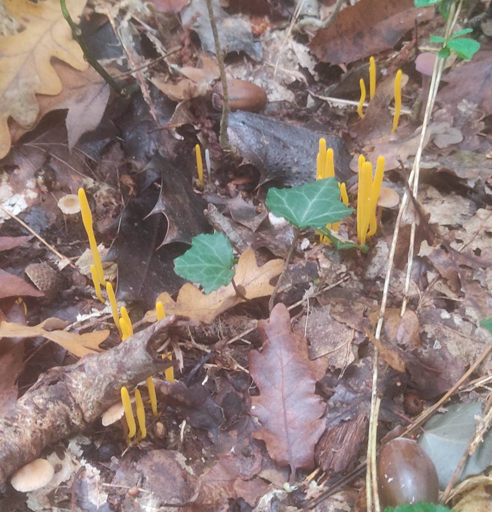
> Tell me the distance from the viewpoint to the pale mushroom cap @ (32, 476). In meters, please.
approximately 0.204 meters
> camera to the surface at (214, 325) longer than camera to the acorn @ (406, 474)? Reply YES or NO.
YES
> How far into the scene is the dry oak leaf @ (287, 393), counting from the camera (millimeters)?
approximately 231 millimeters
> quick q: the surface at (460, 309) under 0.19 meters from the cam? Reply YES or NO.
NO
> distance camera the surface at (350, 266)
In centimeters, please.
approximately 27.5 centimeters
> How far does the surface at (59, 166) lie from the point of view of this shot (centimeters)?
approximately 29.1 centimeters
